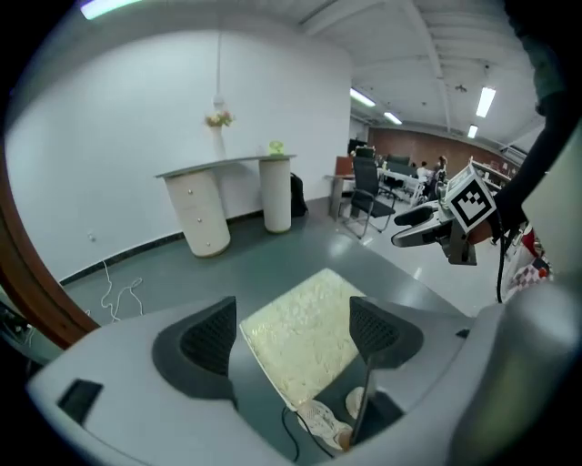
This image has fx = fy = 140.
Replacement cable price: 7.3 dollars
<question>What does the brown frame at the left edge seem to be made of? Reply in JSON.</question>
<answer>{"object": "brown frame", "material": "wood"}</answer>
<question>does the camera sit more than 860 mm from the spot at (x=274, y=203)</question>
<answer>yes</answer>
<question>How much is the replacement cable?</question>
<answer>7.3 dollars</answer>
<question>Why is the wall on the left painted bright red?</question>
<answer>The wall on the left is actually white, not red.</answer>
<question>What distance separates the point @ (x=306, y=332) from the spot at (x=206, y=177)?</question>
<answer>1074 mm</answer>
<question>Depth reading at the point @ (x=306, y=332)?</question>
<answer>283 mm</answer>
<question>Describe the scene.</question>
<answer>This is a wide-angle view of an indoor office or lab space with a white wall, a grey floor and a curved-top table on two pale cabinet-like supports. A cream-coloured mat-like panel is in the middle, with gripper fingers on either side and a robot arm bearing a black-and-white marker on the right. Farther back are office chairs, desks and people under ceiling lights.</answer>
